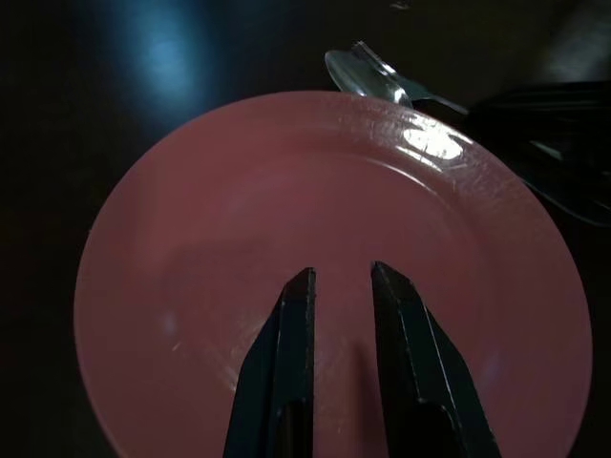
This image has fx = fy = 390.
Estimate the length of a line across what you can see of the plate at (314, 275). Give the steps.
Physical size: about 20.2 cm
Edge pixels: (78, 275), (578, 275)
Size in pixels = 578 - 78 = 500 px
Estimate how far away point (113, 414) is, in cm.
11.8
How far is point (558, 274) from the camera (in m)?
0.17
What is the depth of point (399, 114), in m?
0.21
